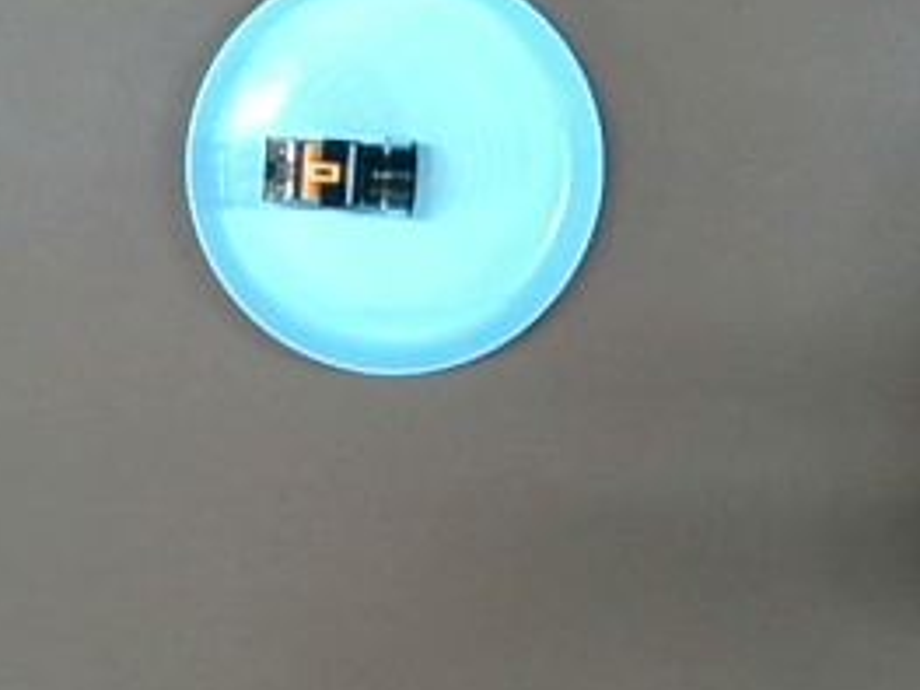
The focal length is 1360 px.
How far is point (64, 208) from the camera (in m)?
0.625
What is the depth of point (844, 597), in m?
0.629
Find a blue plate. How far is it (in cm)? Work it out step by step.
Pixel: (421, 54)
Edge pixels: (187, 164), (603, 164)
Apparent size = 603 - 187 = 416 px
True size ≈ 18.6 cm
Depth = focal length · true size / apparent size = 1360 · 18.6 / 416 = 60.8 cm
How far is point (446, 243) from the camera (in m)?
0.617
